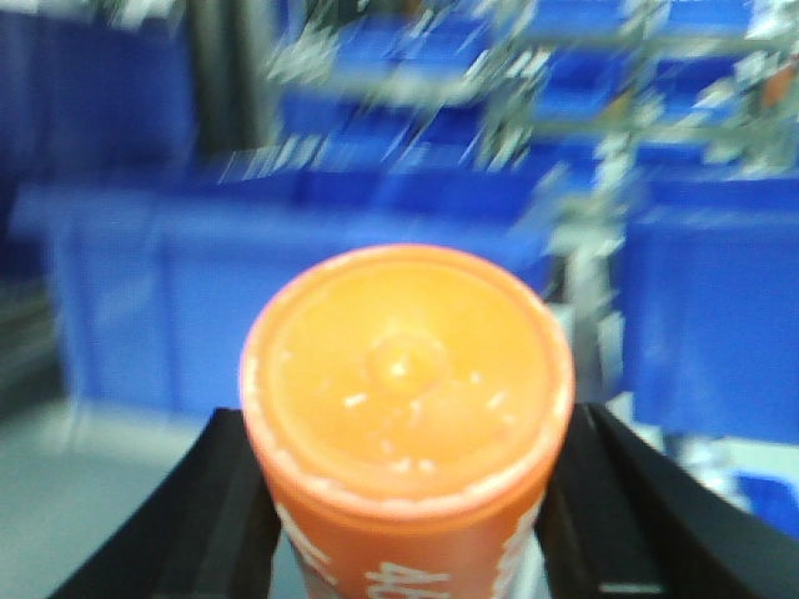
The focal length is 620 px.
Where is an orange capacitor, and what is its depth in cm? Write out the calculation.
Pixel: (408, 387)
Endpoints: (244, 421), (569, 421)
Size in the image = 569 - 244 = 325 px
True size ≈ 4.3 cm
Depth = focal length * true size / size in the image = 620 * 4.3 / 325 = 8.2 cm
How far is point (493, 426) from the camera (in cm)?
8.0
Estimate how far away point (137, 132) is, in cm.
80.0
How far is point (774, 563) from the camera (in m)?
0.065
